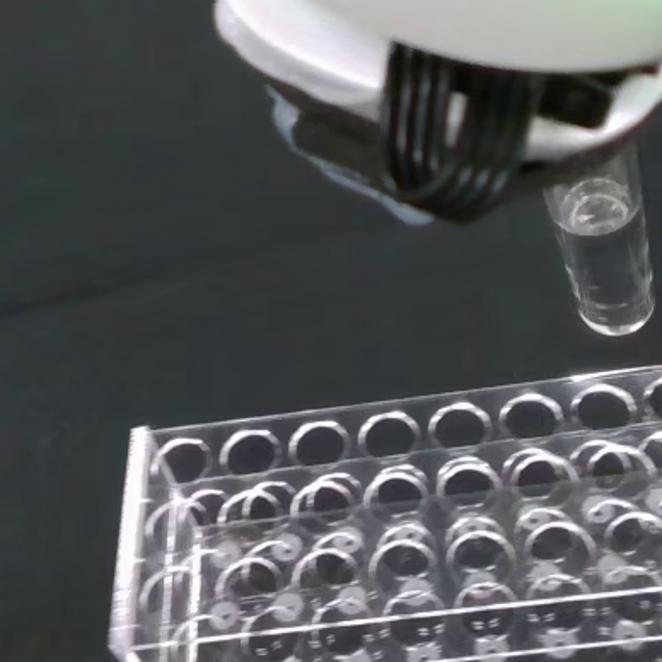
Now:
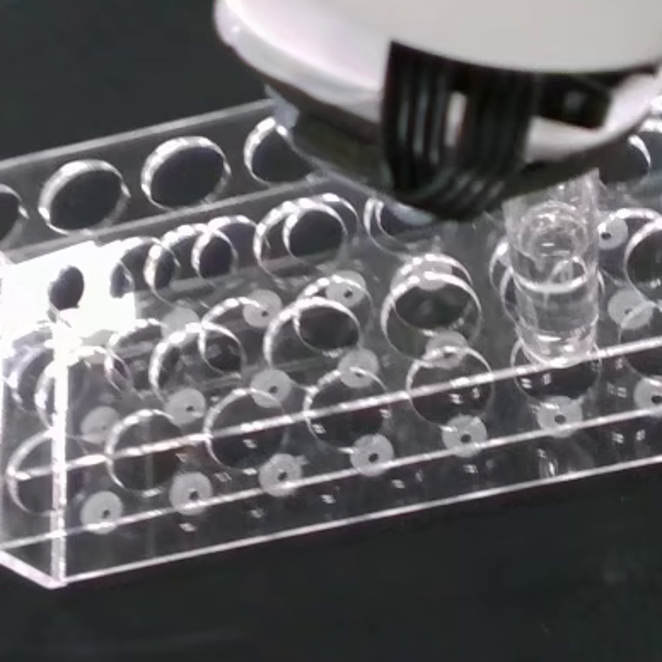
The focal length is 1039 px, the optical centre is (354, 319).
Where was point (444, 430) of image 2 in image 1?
[478, 642]
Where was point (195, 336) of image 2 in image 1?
[308, 556]
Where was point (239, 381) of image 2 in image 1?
[333, 591]
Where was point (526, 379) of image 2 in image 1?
[537, 615]
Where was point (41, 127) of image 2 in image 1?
[192, 384]
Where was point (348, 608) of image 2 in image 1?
out of view
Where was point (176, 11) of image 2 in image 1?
[297, 309]
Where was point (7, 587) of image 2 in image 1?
out of view
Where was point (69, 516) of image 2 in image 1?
out of view
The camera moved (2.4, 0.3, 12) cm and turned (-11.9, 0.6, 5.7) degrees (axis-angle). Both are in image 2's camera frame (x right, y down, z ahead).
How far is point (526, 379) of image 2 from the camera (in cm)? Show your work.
Same point in image 1: (537, 615)
Lens distortion: small
With the camera's turn undone = (537, 615) rotated by (11.9, -0.6, -5.7) degrees = (537, 374)
Shift in x = 537 - 526 = 11 px
Pixels from centre = 537 - 354 = 183 px
Depth = (focal length · move right - pixels from centre · move ahead) / shift = (1039 · 2.4 - 183 · 12) / 11 = (2493.6 - 2196) / 11 = 297.6 / 11 = 27.1 cm
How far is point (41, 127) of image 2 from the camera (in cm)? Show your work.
Same point in image 1: (192, 384)
Lens distortion: small
With the camera's turn undone = (192, 384) rotated by (11.9, -0.6, -5.7) degrees = (176, 184)
Shift in x = 176 - 41 = 135 px
Pixels from centre = 176 - 354 = -178 px
Depth = (focal length · move right - pixels from centre · move ahead) / shift = (1039 · 2.4 - (-178) · 12) / 135 = (2493.6 - (-2136)) / 135 = 4629.6 / 135 = 34.3 cm
